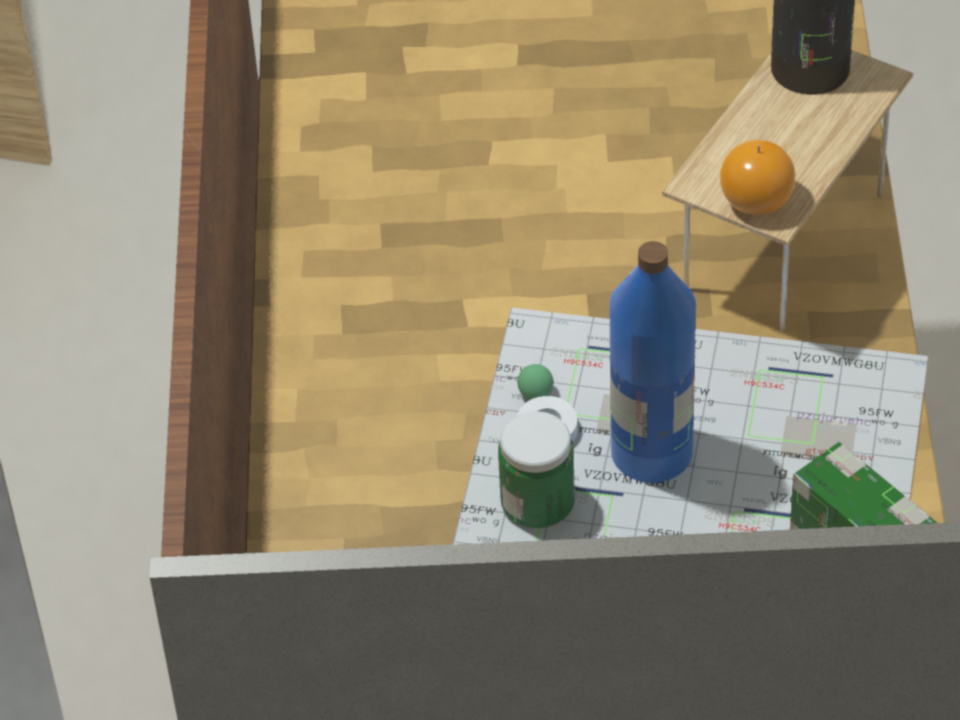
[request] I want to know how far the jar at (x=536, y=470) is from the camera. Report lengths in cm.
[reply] 317
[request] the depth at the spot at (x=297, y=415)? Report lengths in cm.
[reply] 336
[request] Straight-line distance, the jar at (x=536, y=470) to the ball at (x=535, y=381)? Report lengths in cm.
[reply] 18
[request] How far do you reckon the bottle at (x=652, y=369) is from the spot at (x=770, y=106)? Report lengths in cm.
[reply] 41
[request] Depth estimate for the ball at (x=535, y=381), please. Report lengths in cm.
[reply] 333
